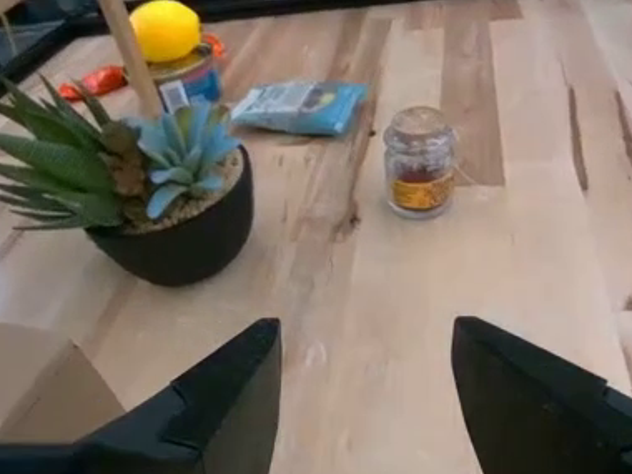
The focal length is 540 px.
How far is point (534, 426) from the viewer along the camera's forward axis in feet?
0.24

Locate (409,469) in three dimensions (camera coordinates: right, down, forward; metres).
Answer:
(0.039, 0.096, 0.220)

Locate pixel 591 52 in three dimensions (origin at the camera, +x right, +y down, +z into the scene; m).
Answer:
(0.240, -0.161, 0.476)

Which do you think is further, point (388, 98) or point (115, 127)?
point (388, 98)

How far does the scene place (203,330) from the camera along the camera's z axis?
0.974 ft

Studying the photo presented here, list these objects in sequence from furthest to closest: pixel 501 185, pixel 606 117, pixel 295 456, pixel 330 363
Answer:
pixel 606 117 > pixel 501 185 > pixel 330 363 > pixel 295 456

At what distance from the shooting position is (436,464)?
0.719 feet

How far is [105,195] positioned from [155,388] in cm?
10.2

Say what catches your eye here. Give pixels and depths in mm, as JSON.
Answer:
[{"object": "small round jar", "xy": [418, 157], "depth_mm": 311}]

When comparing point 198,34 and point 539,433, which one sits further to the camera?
point 198,34

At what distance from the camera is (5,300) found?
1.138 feet

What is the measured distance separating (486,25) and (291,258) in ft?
1.22

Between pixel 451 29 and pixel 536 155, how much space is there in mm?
252

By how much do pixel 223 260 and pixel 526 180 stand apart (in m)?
0.20

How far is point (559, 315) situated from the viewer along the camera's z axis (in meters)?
0.27

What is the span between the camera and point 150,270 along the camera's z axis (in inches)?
12.03

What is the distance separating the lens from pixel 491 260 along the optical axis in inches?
11.91

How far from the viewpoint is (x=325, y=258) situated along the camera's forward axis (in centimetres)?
32.6
